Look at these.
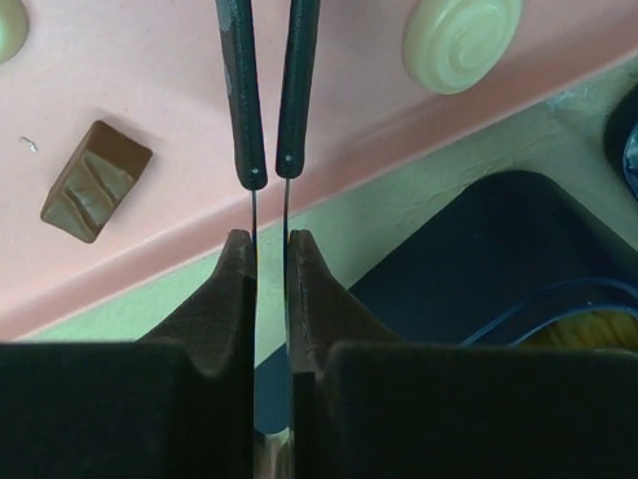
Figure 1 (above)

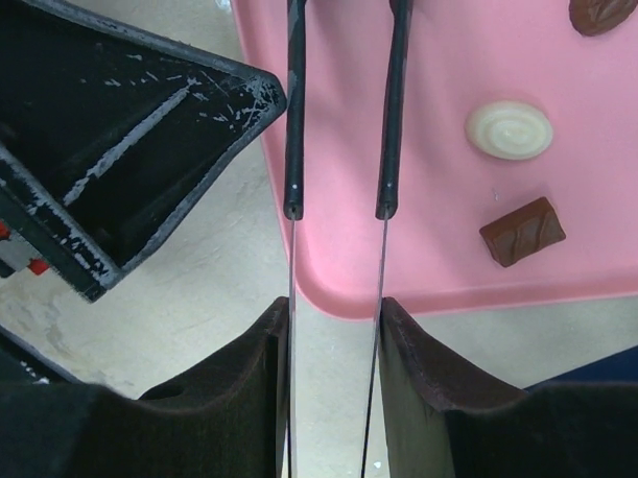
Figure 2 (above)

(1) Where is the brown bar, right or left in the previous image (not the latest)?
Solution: left
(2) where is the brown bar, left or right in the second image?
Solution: right
